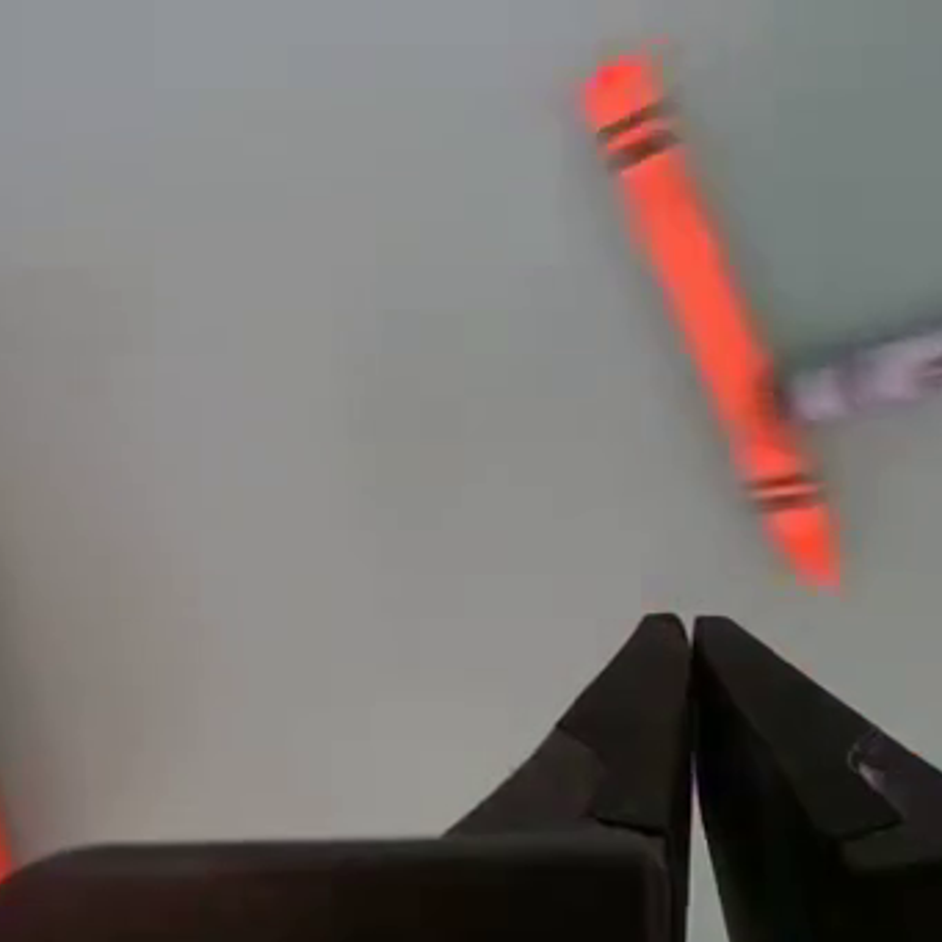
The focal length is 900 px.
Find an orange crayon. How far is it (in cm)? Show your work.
Location: (708, 310)
Edge pixels: (608, 63), (818, 583)
Size in pixels = sqrt((818 - 608)^2 + (583 - 63)^2) = 561 px
True size ≈ 8.5 cm
Depth = focal length * true size / size in pixels = 900 * 8.5 / 561 = 13.6 cm
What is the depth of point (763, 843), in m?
0.074
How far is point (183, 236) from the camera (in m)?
0.133
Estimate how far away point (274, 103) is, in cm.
12.5
